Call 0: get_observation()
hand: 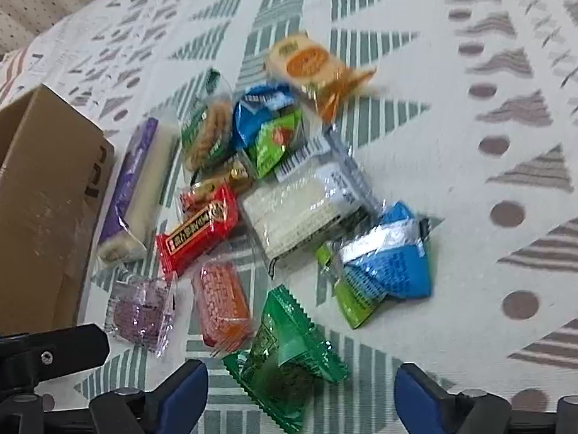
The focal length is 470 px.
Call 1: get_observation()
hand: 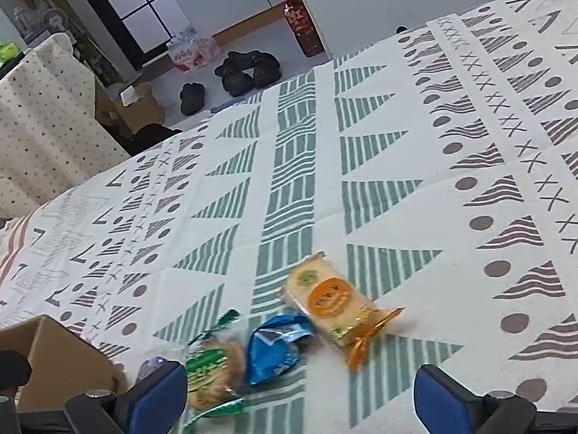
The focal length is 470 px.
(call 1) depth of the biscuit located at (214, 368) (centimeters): 30.0
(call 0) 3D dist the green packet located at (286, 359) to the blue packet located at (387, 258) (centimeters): 6.5
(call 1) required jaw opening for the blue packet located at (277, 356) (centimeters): 4.8
